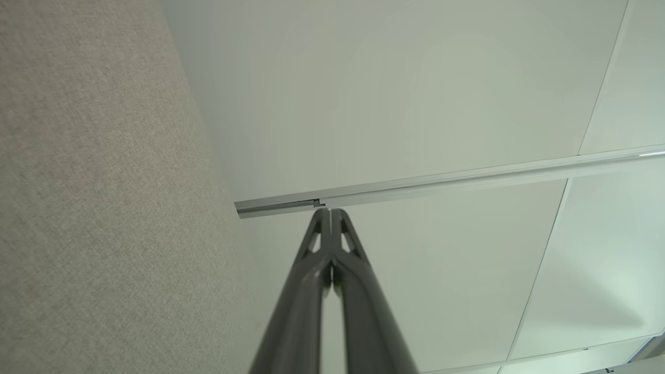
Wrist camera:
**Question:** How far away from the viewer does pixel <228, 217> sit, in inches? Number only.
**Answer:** 16.5

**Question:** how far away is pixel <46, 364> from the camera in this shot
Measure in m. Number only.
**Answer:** 0.130

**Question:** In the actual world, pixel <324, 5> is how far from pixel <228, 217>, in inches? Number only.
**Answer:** 18.3

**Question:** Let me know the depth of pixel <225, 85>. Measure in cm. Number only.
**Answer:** 62.6

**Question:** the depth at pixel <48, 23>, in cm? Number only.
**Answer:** 16.5

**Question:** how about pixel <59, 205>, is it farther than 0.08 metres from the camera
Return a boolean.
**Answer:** True

